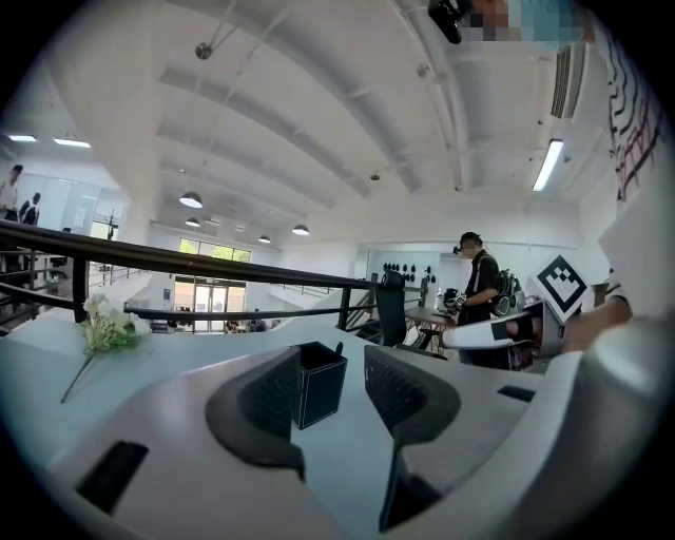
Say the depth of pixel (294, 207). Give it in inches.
236.6 in
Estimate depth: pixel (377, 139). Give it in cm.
252.4 cm
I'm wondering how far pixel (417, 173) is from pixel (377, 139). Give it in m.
1.503 m
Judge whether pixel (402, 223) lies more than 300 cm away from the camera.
Yes
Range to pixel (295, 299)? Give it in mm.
6842 mm
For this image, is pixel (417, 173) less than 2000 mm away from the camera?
No
